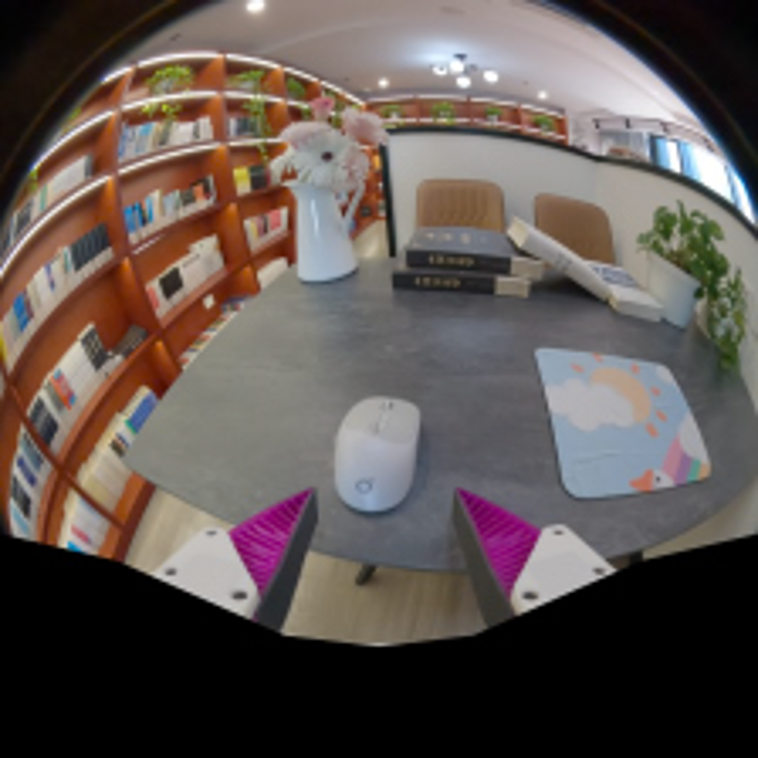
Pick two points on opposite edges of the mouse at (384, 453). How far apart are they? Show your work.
Real size ≈ 5.8 cm
Edge pixels: (336, 453), (414, 453)
Apparent size = 414 − 336 = 78 px
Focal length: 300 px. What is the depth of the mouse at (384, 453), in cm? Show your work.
Distance = focal length × real size ÷ apparent size = 300 × 5.8 ÷ 78 = 22.3 cm
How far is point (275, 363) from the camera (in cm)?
36.4
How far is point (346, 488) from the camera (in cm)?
20.7
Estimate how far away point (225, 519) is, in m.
0.207
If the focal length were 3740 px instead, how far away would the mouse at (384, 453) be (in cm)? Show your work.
Distance = focal length × real size ÷ apparent size = 3740 × 5.8 ÷ 78 = 278.1 cm
